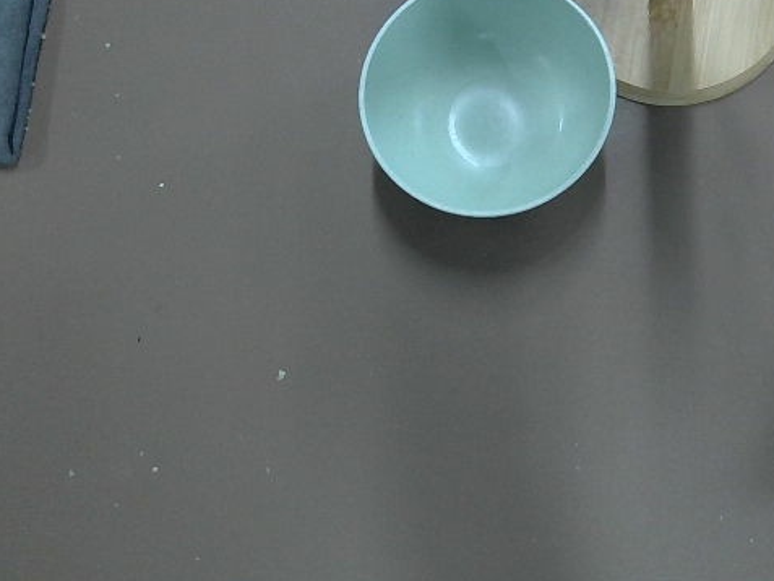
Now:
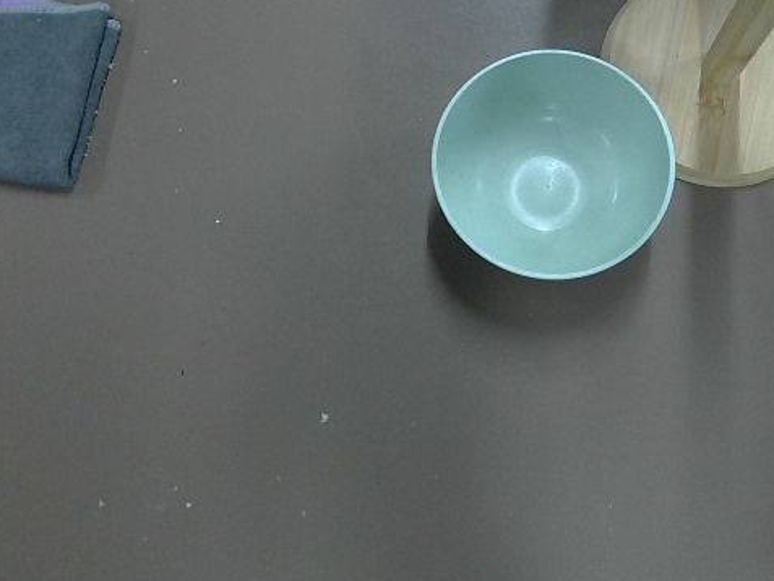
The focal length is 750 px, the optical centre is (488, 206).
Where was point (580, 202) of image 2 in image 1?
[525, 133]
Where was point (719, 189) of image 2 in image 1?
[676, 107]
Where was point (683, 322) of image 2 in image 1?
[644, 250]
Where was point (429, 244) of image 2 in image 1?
[375, 190]
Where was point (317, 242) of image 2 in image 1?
[262, 198]
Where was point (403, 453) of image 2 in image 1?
[362, 404]
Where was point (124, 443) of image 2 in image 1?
[88, 413]
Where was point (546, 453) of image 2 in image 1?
[507, 395]
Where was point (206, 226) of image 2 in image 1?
[151, 191]
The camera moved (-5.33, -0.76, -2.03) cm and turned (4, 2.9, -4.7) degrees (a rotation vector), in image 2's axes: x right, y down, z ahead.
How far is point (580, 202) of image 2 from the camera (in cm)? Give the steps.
Same point in image 1: (525, 133)
Lens distortion: small
Corrected for the turn = (525, 133) rotated by (-4, -2.9, 4.7) degrees = (491, 187)
Disparity in x = 491 − 580 = -89 px
Pixels from centre = 491 − 488 = 3 px
Depth = (focal length × move right − pixels from centre × move ahead) / disparity = (750 × (-5.33) − 3 × (-2.03)) / (-89) = (-3997.5 − (-6.09)) / (-89) = -3991.41 / (-89) = 44.8 cm
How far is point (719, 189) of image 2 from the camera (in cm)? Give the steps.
Same point in image 1: (676, 107)
Lens distortion: small
Corrected for the turn = (676, 107) rotated by (-4, -2.9, 4.7) degrees = (640, 175)
Disparity in x = 640 − 719 = -79 px
Pixels from centre = 640 − 488 = 152 px
Depth = (focal length × move right − pixels from centre × move ahead) / disparity = (750 × (-5.33) − 152 × (-2.03)) / (-79) = (-3997.5 − (-308.56)) / (-79) = -3688.94 / (-79) = 46.7 cm
